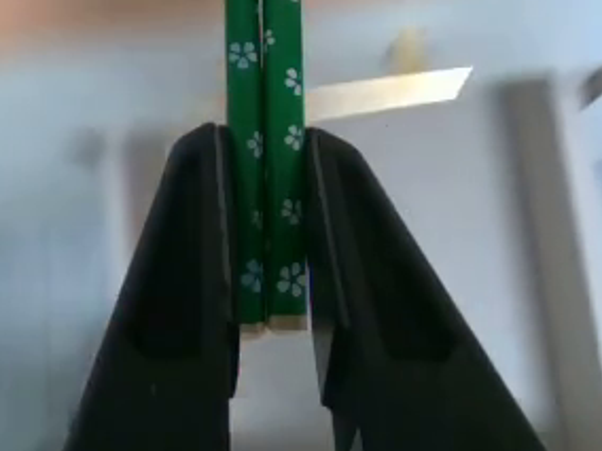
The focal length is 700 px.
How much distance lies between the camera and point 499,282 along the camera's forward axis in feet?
1.999

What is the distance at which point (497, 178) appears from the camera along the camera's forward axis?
0.609 metres

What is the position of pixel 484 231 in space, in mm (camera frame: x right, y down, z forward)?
(152, 4, 610)

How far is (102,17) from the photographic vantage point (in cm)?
25.5

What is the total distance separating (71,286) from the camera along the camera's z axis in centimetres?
98.6

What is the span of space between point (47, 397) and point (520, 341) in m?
0.675

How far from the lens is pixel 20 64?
0.840 ft

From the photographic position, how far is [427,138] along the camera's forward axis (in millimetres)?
615

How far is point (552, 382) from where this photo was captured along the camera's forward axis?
1.962 feet

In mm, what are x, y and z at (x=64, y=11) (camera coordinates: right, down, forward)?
(-92, -84, 256)

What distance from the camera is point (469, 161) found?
0.609 meters

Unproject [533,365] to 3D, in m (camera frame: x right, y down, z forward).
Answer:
(0.187, 0.113, 0.603)

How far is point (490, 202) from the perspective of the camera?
0.610 metres
